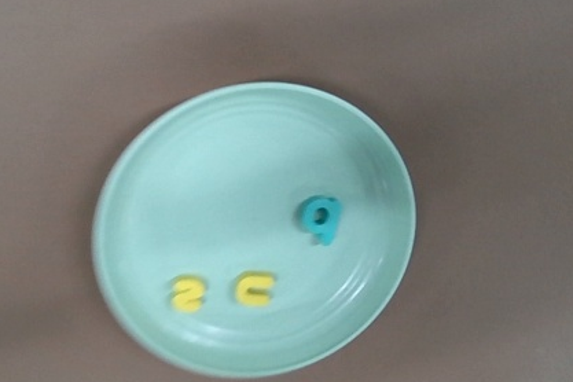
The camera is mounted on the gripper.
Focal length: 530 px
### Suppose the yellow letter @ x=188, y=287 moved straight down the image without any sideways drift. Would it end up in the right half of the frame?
no

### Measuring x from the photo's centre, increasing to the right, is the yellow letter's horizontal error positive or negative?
negative

